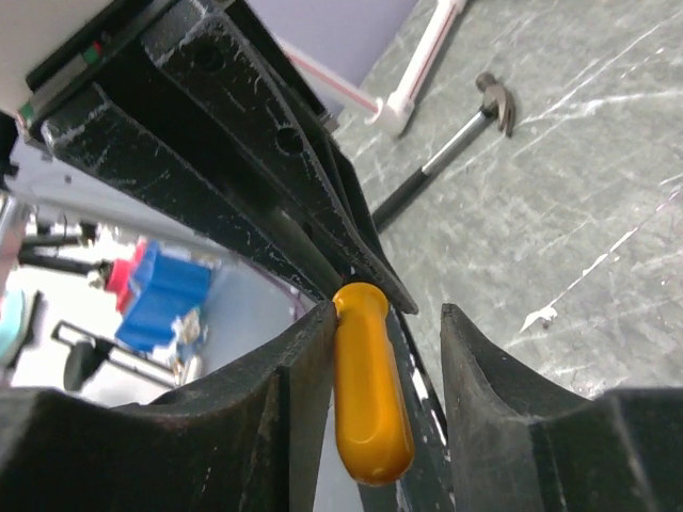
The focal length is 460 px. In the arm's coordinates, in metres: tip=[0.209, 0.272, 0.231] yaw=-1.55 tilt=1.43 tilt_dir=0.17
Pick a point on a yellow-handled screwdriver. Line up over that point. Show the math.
Yellow-handled screwdriver: pixel (376, 448)
Where the gripper would land: (661, 402)
Error right in the picture ~ 0.026 m (measured in the arm's xy plane; from this camera angle, the point appears left of the landing spot)
Error up in the picture ~ -0.045 m
Picture right, in the arm's axes = (cos(yaw), sin(yaw)) = (cos(-1.55), sin(-1.55)) = (0.021, -1.000)
Picture up, in the arm's axes = (-sin(yaw), cos(yaw)) = (1.000, 0.021)
Move = error right * picture right + error up * picture up = 0.026 * (0.021, -1.000) + (-0.045) * (1.000, 0.021) = (-0.044, -0.027) m
Goal = tip + move = (0.209, 0.272) + (-0.044, -0.027) = (0.165, 0.245) m
Distance to move = sqrt((-0.044)**2 + (-0.027)**2) = 0.052 m
Lined up before the move (within 0.02 m)? 0.052 >= 0.02, so no
